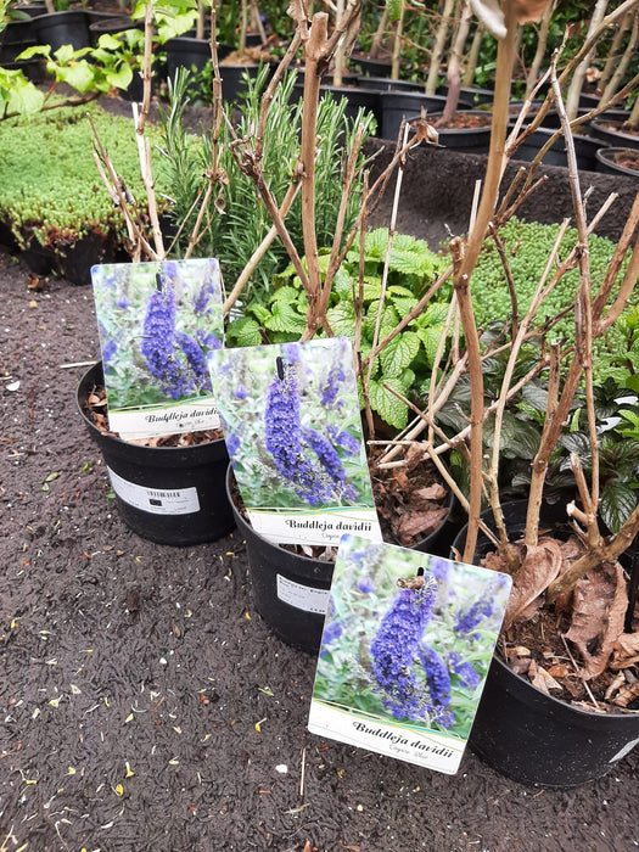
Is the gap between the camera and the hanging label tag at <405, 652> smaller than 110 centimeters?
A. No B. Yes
B
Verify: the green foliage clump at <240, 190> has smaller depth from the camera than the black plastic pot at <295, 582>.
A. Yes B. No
B
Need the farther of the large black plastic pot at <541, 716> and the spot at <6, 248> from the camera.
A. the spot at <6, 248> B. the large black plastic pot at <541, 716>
A
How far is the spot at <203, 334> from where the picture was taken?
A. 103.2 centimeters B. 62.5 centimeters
B
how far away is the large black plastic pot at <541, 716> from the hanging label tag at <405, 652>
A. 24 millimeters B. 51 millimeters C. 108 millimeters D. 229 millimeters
C
